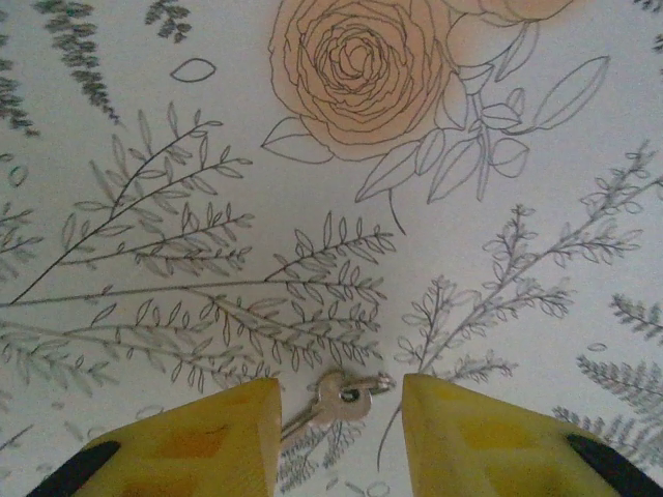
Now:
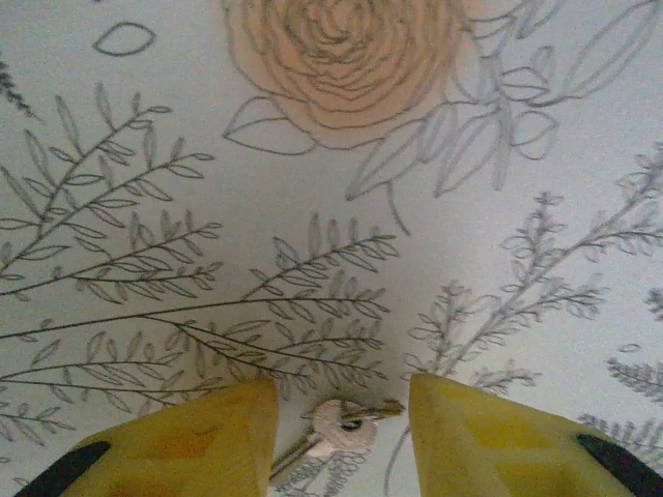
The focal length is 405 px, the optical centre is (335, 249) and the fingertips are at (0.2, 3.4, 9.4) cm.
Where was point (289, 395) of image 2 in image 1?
[298, 367]
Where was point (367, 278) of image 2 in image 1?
[369, 268]
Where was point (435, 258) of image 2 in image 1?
[427, 255]
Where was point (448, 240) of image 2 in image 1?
[437, 240]
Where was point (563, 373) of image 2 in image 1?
[537, 365]
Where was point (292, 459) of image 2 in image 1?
[298, 426]
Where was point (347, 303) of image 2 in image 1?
[351, 289]
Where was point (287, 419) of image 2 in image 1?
[295, 389]
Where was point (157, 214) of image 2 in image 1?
[204, 205]
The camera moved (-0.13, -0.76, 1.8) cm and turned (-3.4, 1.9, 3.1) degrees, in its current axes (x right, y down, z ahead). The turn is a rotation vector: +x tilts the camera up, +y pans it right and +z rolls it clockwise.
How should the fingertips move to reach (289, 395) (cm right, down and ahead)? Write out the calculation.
Same point in image 1: (298, 367)
Lens distortion: small
With the camera's turn undone = (298, 367) rotated by (3.4, -1.9, -3.1) degrees = (291, 344)
Parallax in y = 344 - 395 = -51 px
Pixels from centre = 344 - 249 = 95 px
Depth = (focal length × move down - pixels from centre × move ahead) / parallax = (405 × (-0.76) - 95 × 1.8) / (-51) = (-307.8 - 171) / (-51) = -478.8 / (-51) = 9.4 cm
Right of the camera = (x - centre x) × depth / focal length = (289 - 335) × 9.4 / 405 = -1.1 cm
Down from the camera = (y - centre y) × depth / focal length = (395 - 249) × 9.4 / 405 = 3.4 cm
Offset = (right, down, depth) - fingertips = (-1.1, 3.4, 9.4) - (0.2, 3.4, 9.4) = (-1.3, 0.0, 0.0) cm
Would the fingertips close on that exact spot? yes
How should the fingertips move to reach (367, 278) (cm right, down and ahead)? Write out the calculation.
Same point in image 1: (369, 268)
Lens distortion: small
With the camera's turn undone = (369, 268) rotated by (3.4, -1.9, -3.1) degrees = (356, 242)
Parallax in y = 242 - 278 = -36 px
Pixels from centre = 242 - 249 = -7 px
Depth = (focal length × move down - pixels from centre × move ahead) / parallax = (405 × (-0.76) - (-7) × 1.8) / (-36) = (-307.8 - (-12.6)) / (-36) = -295.2 / (-36) = 8.2 cm
Right of the camera = (x - centre x) × depth / focal length = (367 - 335) × 8.2 / 405 = 0.6 cm
Down from the camera = (y - centre y) × depth / focal length = (278 - 249) × 8.2 / 405 = 0.6 cm
Offset = (right, down, depth) - fingertips = (0.6, 0.6, 8.2) - (0.2, 3.4, 9.4) = (0.4, -2.8, -1.2) cm
Would the fingertips close on that exact spot? no
